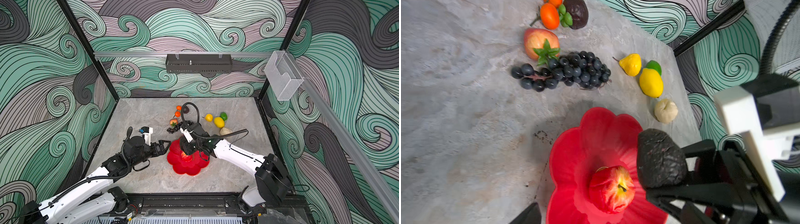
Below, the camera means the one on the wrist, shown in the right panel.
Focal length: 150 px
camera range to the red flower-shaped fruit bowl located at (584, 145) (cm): 28.2
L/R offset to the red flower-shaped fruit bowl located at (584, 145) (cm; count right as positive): -4.5
